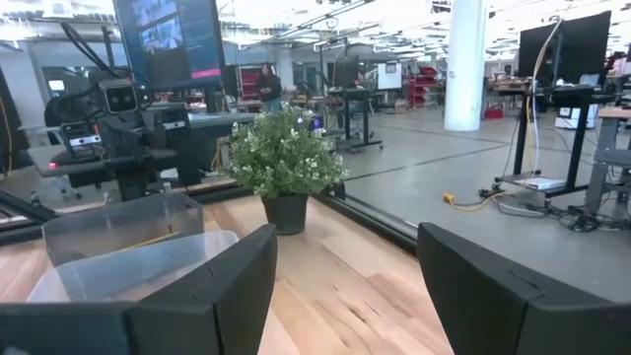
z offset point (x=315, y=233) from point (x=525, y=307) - 0.5 m.
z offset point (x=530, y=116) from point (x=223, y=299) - 2.7 m.
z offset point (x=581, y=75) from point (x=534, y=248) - 0.4 m.
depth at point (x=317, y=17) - 4.8 m.
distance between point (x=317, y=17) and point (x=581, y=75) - 3.5 m.
